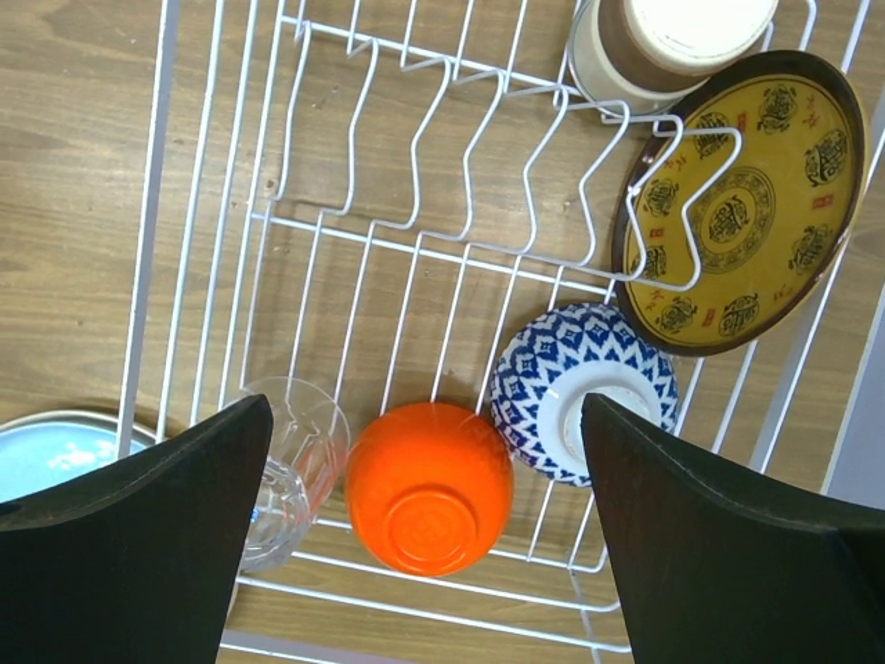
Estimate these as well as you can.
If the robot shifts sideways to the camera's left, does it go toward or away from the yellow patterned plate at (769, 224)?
away from

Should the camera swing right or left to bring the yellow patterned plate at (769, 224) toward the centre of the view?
right

